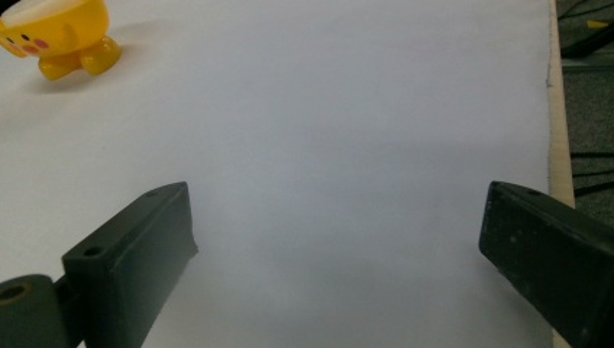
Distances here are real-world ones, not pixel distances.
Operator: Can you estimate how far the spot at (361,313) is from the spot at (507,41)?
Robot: approximately 6.6 inches
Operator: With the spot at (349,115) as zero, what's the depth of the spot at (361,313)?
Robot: approximately -2.4 inches
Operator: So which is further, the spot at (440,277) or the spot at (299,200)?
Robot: the spot at (299,200)
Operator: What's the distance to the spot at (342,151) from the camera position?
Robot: approximately 6.1 inches
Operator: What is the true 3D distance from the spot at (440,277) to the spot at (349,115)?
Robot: approximately 3.7 inches
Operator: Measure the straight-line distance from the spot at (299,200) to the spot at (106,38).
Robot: approximately 11.1 inches
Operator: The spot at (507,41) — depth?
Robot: approximately 6.8 inches
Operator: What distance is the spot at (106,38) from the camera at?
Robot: approximately 11.7 inches
